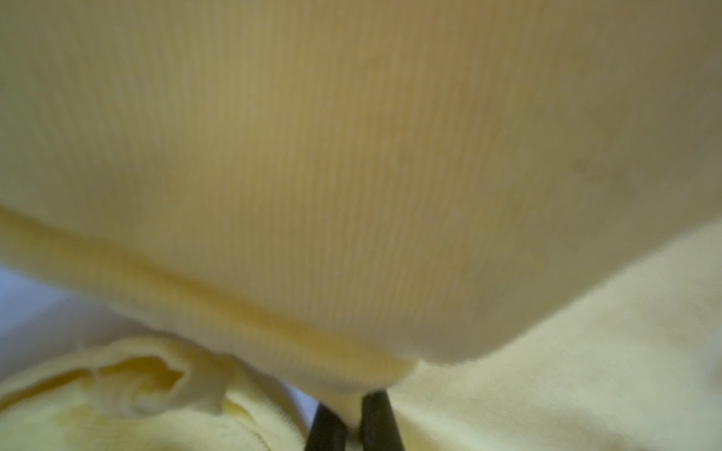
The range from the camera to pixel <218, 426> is 10 cm.
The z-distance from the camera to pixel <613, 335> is 10 cm.
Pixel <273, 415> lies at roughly 10 cm from the camera.
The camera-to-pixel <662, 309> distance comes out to 9 cm.
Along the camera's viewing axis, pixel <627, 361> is 10 cm out.
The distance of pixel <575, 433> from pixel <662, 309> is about 5 cm.
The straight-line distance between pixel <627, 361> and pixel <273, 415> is 12 cm.
